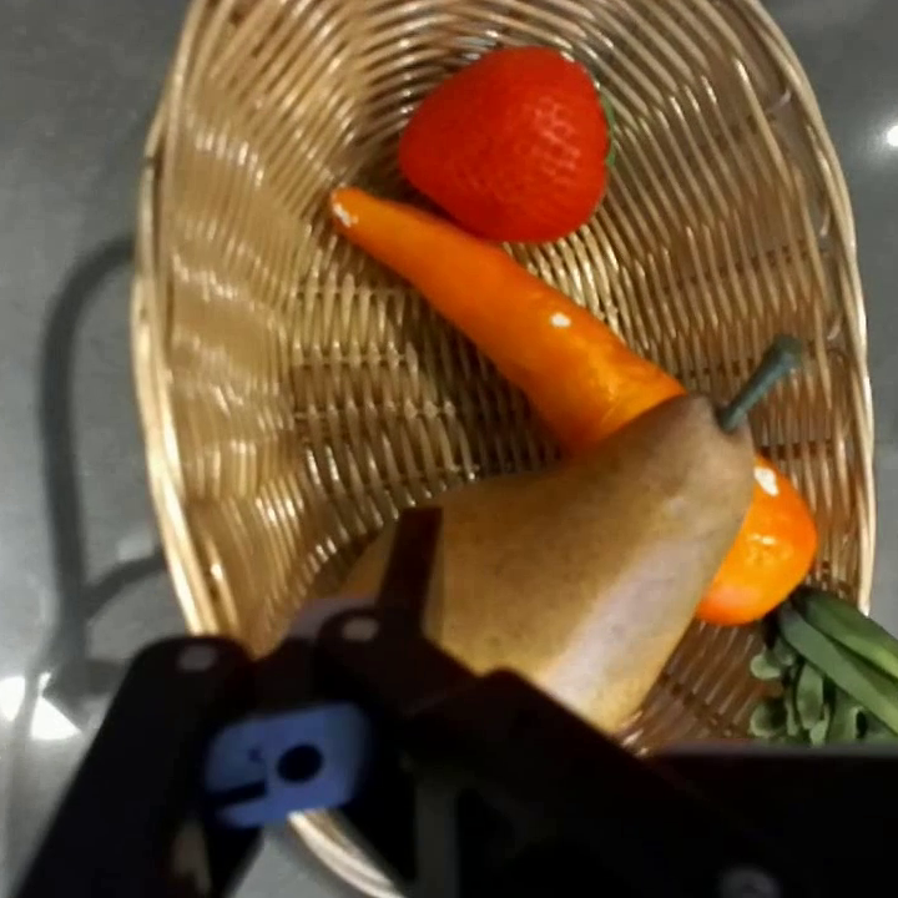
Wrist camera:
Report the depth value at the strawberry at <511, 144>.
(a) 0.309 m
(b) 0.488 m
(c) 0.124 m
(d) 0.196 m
d
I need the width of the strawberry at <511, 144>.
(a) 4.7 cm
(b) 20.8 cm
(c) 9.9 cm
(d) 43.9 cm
a
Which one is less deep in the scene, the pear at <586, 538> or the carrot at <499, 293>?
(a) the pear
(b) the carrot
a
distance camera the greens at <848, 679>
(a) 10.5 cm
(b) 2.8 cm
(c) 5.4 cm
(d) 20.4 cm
d
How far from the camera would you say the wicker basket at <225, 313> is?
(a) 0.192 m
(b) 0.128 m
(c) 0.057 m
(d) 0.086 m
a
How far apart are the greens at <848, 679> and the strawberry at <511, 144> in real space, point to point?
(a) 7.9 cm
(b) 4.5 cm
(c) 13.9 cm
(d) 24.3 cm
c
